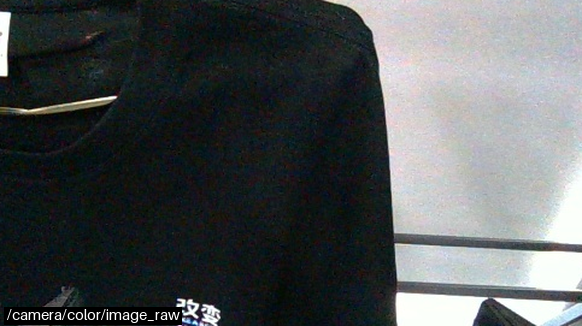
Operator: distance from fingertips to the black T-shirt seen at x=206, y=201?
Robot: 18.2 centimeters
